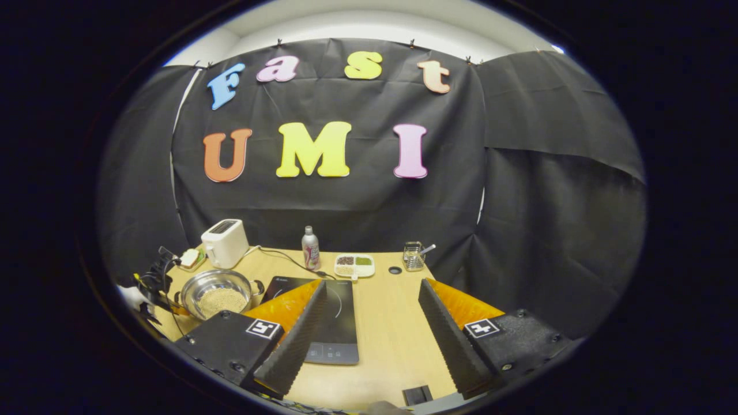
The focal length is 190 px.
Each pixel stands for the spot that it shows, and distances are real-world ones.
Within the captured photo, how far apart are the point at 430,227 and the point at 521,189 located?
0.506 meters

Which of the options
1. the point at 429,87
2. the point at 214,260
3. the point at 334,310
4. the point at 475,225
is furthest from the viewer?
the point at 475,225

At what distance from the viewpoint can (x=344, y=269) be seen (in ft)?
2.238

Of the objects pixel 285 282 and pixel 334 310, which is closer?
pixel 334 310

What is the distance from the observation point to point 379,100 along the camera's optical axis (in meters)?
0.726

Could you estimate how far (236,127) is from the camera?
673 millimetres

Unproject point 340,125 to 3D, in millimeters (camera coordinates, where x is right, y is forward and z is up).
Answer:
(-130, 761, 446)

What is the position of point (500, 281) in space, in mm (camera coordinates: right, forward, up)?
(639, 672, -388)

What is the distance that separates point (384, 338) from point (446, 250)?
715mm

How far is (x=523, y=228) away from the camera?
1.907 feet

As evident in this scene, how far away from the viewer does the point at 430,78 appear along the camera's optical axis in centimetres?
68.4

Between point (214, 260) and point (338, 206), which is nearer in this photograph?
point (214, 260)

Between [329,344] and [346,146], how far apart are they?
830mm

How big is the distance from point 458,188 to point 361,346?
85.7 centimetres

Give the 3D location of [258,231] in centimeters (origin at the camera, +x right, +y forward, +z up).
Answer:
(-59.2, 86.1, -12.6)

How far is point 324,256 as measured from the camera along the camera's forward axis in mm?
784

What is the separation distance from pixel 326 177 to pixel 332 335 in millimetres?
711

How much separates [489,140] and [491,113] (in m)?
0.177

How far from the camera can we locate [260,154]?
760 mm

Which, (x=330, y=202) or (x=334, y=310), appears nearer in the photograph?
(x=334, y=310)

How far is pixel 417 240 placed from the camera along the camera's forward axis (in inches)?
36.82

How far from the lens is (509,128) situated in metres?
0.580

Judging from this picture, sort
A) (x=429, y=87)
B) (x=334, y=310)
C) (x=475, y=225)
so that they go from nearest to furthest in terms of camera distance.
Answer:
1. (x=334, y=310)
2. (x=429, y=87)
3. (x=475, y=225)
